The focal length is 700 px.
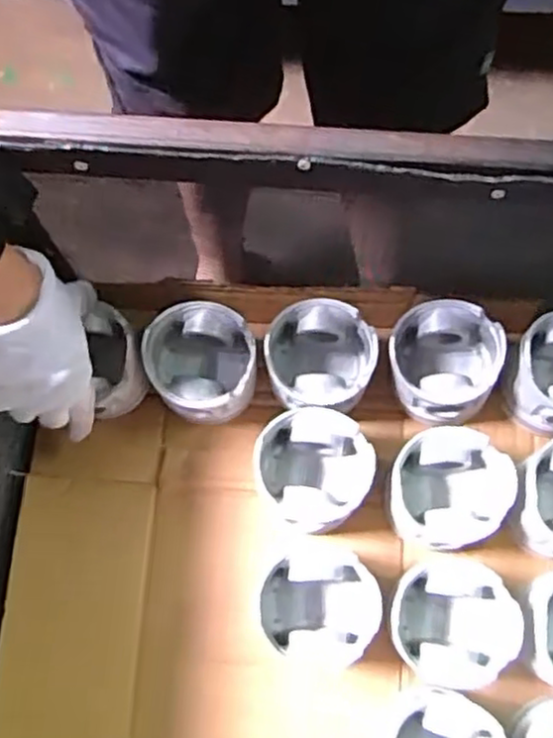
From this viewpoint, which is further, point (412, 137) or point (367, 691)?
point (367, 691)

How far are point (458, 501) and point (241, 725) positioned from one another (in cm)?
26.2

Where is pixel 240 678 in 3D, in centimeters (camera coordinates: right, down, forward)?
(-3.1, 26.2, 58.6)

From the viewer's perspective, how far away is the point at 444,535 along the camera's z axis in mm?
572

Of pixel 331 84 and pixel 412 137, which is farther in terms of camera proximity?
pixel 331 84

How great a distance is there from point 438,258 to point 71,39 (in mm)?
877

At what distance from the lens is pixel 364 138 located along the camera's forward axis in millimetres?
436

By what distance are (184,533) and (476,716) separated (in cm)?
27.8

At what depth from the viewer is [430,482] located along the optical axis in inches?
23.53

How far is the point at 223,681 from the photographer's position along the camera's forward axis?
58.6cm

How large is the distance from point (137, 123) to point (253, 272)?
0.542 metres

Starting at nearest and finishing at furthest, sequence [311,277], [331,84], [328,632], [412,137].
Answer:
[412,137], [328,632], [331,84], [311,277]

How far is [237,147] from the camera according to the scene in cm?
43.8

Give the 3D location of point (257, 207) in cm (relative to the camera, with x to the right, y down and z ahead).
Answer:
(-2.6, -21.4, 94.7)

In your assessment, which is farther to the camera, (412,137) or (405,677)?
(405,677)

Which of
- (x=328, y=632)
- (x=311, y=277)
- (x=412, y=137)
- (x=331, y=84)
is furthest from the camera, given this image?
(x=311, y=277)

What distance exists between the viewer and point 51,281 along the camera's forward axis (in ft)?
1.560

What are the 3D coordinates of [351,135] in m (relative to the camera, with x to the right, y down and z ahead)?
(0.046, -0.143, 0.436)

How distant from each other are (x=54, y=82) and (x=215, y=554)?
103.0 cm

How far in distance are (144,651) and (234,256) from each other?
1.842 ft

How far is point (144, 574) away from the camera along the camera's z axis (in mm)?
604

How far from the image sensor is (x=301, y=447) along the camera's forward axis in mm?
595

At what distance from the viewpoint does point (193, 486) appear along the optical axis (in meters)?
0.624
